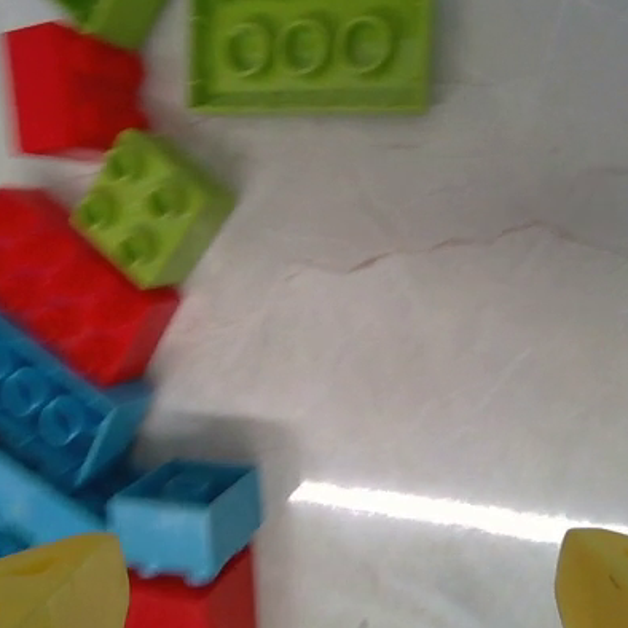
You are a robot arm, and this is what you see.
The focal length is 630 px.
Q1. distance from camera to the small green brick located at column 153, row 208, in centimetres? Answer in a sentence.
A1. Along the camera's viewing axis, the small green brick located at column 153, row 208 is 16.7 cm out.

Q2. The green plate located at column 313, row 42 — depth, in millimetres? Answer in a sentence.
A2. The range from the camera to the green plate located at column 313, row 42 is 157 mm.

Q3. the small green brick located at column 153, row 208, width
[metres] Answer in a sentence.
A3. Width-wise, the small green brick located at column 153, row 208 comes in at 0.036 m.

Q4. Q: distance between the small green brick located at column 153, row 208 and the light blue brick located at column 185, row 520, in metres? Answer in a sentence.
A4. The light blue brick located at column 185, row 520 lies at a distance from the small green brick located at column 153, row 208 of about 0.084 m.

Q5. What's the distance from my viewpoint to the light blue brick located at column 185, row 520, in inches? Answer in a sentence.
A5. Seen from the camera, the light blue brick located at column 185, row 520 lies at a depth of 6.6 in.

